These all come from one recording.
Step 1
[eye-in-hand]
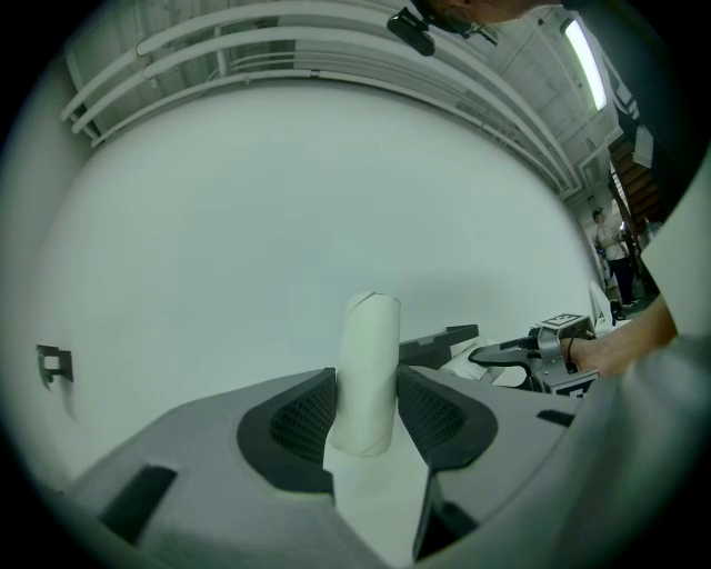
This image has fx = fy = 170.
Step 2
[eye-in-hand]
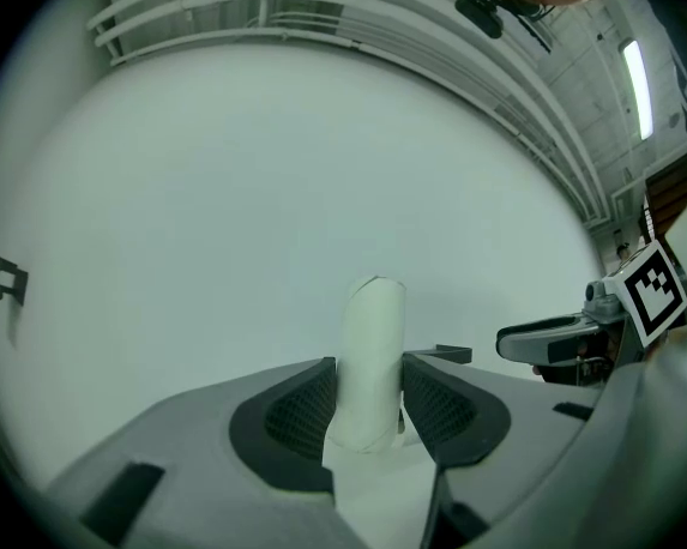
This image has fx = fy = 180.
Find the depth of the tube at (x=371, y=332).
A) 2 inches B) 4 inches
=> B
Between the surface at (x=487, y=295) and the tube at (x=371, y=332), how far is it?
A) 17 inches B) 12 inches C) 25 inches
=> A
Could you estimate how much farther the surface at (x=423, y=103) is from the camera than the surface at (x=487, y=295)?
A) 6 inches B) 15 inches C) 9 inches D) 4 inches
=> C
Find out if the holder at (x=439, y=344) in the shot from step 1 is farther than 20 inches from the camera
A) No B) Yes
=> A
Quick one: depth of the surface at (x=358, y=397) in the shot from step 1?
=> 4 inches.
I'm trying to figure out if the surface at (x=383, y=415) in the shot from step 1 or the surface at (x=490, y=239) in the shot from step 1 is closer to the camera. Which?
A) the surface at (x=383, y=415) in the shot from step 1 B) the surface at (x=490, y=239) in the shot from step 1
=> A
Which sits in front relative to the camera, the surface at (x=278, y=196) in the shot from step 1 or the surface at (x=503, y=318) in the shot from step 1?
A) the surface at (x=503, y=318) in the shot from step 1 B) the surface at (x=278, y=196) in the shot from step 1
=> B
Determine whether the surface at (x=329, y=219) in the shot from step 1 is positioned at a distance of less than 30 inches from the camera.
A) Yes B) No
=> A
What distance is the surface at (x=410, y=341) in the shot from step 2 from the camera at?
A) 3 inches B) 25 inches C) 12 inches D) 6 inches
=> C
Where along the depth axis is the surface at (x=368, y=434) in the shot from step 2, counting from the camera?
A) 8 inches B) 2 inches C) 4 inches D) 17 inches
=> C
